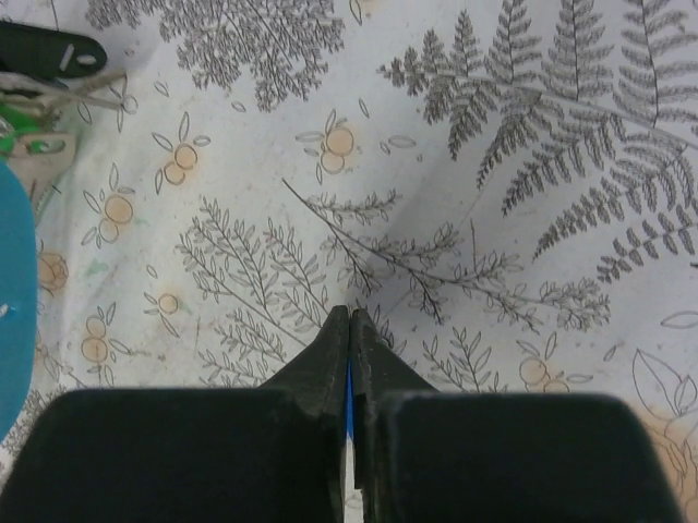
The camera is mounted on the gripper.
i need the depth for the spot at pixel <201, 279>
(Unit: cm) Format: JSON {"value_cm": 16.7}
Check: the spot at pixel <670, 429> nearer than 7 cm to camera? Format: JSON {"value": false}
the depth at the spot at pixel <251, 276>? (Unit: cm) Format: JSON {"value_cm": 16.3}
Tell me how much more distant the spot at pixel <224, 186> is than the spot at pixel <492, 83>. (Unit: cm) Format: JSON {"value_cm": 2.1}
